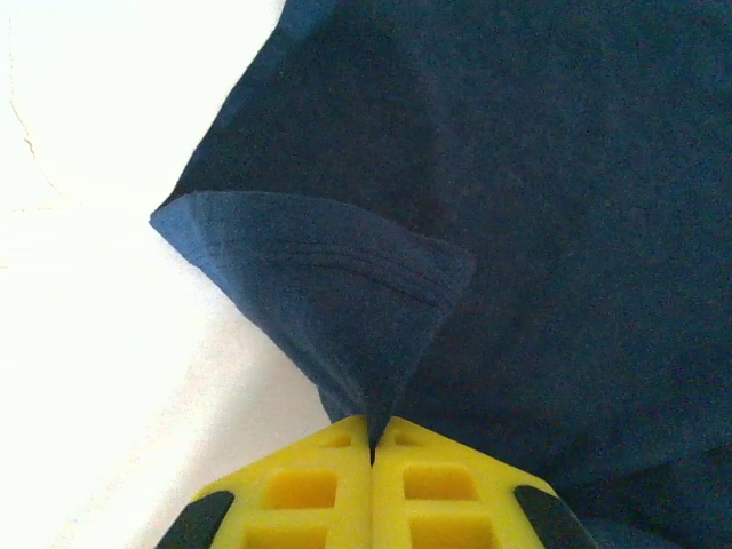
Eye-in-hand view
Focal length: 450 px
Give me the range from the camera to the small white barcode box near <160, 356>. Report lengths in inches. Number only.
not found
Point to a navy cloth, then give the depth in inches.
<549, 229>, 8.0 inches
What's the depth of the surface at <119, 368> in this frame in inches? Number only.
7.0
